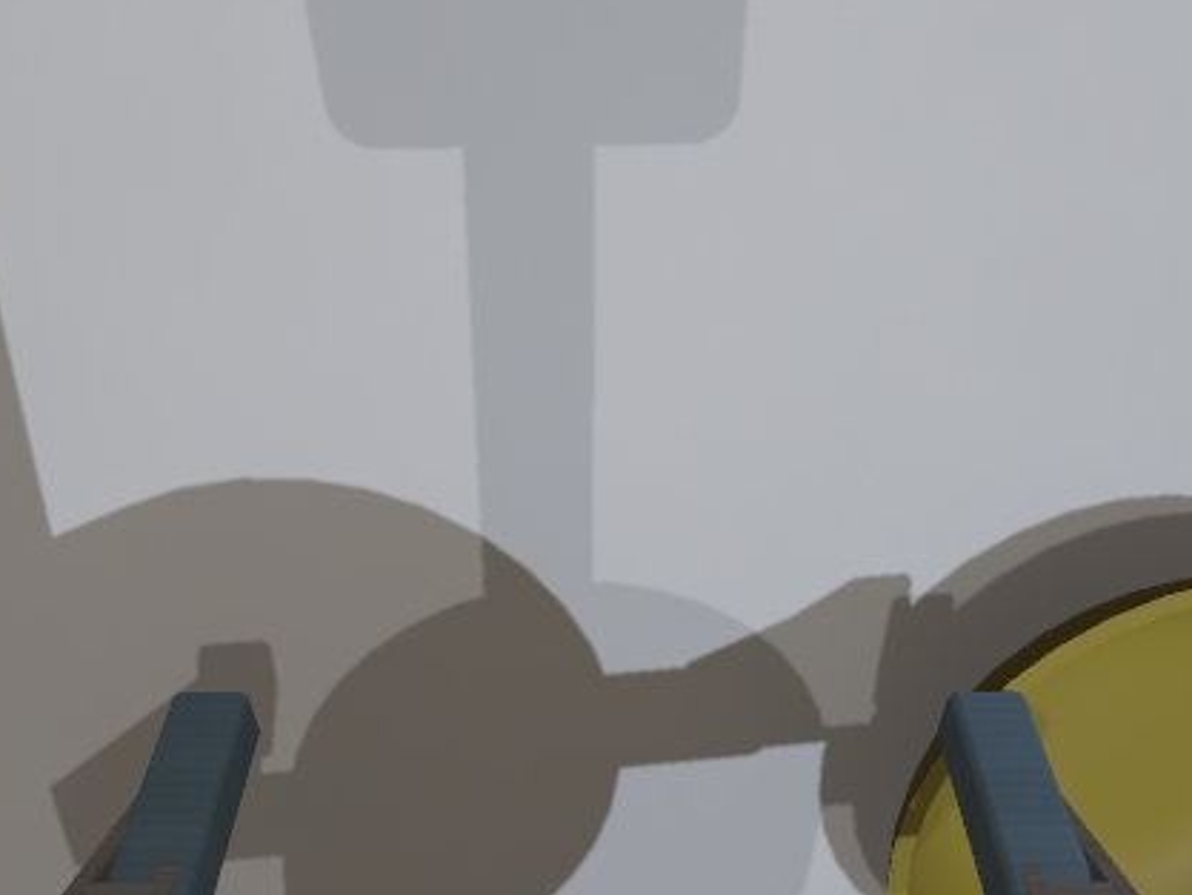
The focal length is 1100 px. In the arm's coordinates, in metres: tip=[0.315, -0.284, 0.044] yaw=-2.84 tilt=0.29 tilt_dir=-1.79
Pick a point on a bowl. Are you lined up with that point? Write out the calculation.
Bowl: pixel (1181, 782)
Where the gripper would land: (578, 634)
Offset right in the picture ≈ 0.100 m
Offset up in the picture ≈ -0.036 m
Picture right, in the arm's axes = (cos(yaw), sin(yaw)) = (cos(-2.84), sin(-2.84)) = (-0.955, -0.297)
Picture up, in the arm's axes = (-sin(yaw), cos(yaw)) = (0.297, -0.955)
Move = offset right × picture right + offset up × picture up = 0.100 × (-0.955, -0.297) + (-0.036) × (0.297, -0.955) = (-0.106, 0.005) m
Goal = tip + move = (0.315, -0.284) + (-0.106, 0.005) = (0.209, -0.279) m
Length of the move = √((-0.106)² + 0.005²) = 0.106 m
Lined up (within 0.02 m)? 0.106 ≥ 0.02, so no
